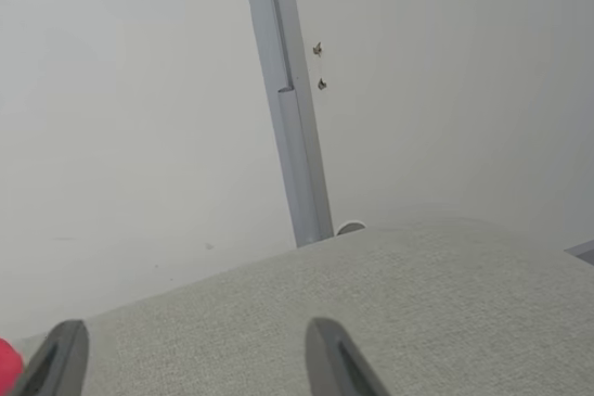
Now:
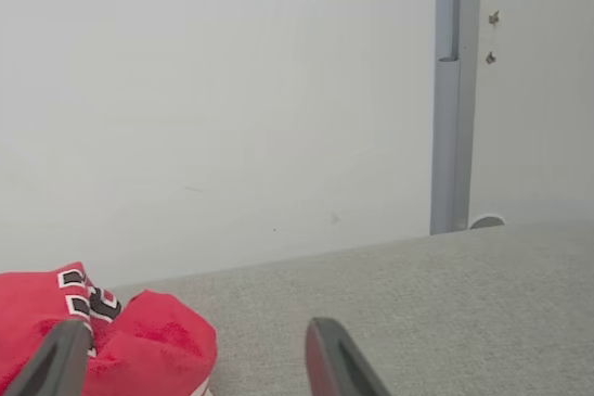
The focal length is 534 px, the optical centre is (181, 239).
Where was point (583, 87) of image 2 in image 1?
[407, 98]
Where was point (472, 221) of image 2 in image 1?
[337, 229]
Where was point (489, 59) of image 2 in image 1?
[320, 85]
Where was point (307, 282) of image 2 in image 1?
[168, 315]
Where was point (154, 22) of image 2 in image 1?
[5, 89]
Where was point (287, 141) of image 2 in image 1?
[152, 183]
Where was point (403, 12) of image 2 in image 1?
[234, 55]
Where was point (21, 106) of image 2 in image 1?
out of view
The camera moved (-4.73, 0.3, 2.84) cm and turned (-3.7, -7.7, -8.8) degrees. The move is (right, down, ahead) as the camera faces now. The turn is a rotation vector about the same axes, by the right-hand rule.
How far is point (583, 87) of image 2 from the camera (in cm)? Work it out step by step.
In image 1: (407, 98)
Lens distortion: too large to triangulate
Depth: about 54.0 cm
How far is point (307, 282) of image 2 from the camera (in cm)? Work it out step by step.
In image 1: (168, 315)
Lens distortion: small
Without the rotation = (168, 315) rotated by (3.7, 7.7, 8.8) degrees = (231, 283)
Shift in x = 231 - 307 = -76 px
Pixels from centre = 231 - 181 = 50 px
Depth = (focal length * move right - pixels from centre * move ahead) / shift = (534 * (-4.73) - 50 * 2.84) / (-76) = (-2525.82 - 142) / (-76) = -2667.82 / (-76) = 35.1 cm
